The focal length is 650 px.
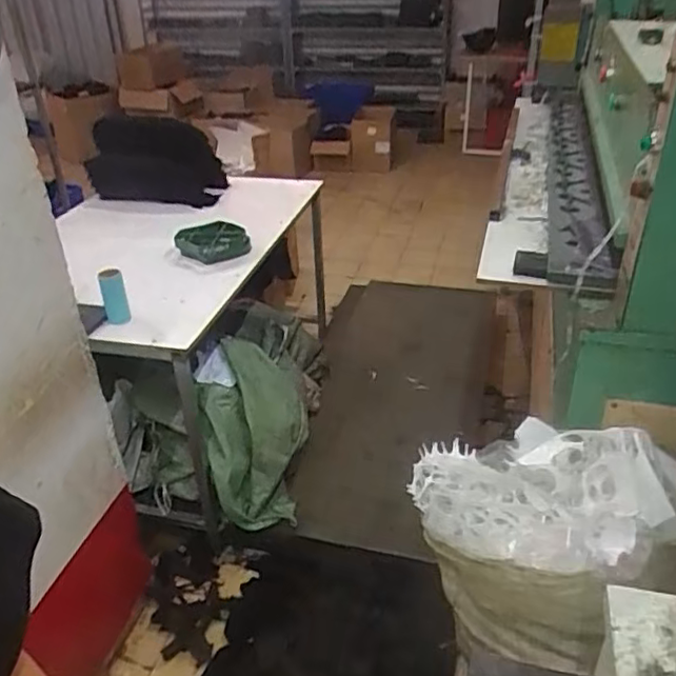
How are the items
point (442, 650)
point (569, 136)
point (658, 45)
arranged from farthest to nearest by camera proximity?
point (569, 136) → point (442, 650) → point (658, 45)

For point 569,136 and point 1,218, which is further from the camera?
point 569,136

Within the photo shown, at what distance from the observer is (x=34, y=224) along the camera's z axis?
1.236m

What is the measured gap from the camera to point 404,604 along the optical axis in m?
1.768

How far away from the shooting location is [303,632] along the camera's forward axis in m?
1.749

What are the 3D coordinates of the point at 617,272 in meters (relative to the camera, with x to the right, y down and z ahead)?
(0.514, -0.121, 1.187)

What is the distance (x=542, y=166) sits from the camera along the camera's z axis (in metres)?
1.816

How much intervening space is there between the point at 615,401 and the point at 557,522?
0.303 meters

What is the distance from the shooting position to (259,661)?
1681 millimetres

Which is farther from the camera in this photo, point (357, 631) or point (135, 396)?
point (135, 396)

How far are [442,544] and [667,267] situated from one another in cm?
60.3

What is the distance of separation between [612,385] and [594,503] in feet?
0.990

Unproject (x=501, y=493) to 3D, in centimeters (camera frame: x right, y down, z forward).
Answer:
(28.7, 27.2, 113.2)

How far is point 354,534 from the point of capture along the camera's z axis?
6.343ft

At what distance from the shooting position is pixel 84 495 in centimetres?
143.9

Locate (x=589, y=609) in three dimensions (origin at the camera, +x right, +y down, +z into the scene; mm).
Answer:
(359, 388, 924)

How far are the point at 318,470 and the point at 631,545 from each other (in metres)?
1.294

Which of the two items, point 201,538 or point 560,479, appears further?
point 201,538

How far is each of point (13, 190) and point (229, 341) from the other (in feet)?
3.088

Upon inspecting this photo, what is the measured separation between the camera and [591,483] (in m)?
1.054

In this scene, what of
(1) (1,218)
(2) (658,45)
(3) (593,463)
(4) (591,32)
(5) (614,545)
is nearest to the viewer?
(5) (614,545)

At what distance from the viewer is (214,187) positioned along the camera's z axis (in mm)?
2605

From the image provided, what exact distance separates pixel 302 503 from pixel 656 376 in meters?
1.183
